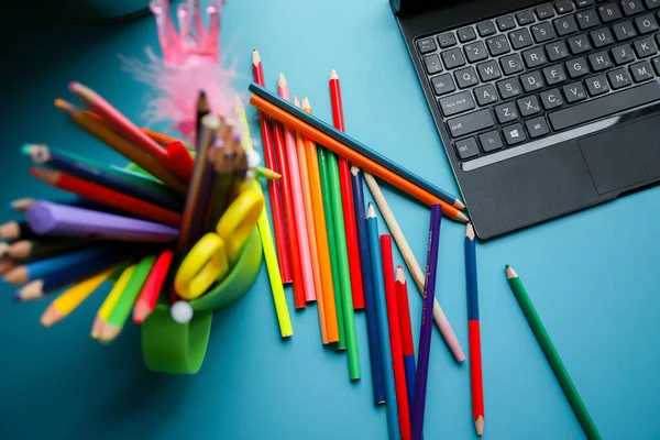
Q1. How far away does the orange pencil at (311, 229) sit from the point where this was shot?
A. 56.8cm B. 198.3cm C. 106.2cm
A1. A. 56.8cm

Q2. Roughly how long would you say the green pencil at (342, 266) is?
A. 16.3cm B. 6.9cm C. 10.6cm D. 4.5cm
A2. A. 16.3cm

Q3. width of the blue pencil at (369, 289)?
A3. 0.6cm

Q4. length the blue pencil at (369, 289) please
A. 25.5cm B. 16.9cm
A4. B. 16.9cm

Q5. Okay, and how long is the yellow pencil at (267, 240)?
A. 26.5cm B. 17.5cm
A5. B. 17.5cm

